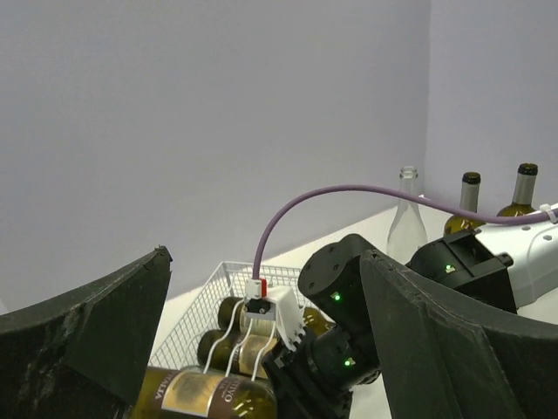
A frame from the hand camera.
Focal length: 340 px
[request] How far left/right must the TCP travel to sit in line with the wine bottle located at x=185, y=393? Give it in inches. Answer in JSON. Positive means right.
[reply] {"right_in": -4.2}
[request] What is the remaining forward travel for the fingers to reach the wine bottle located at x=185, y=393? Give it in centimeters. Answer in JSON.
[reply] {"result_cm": 1.3}
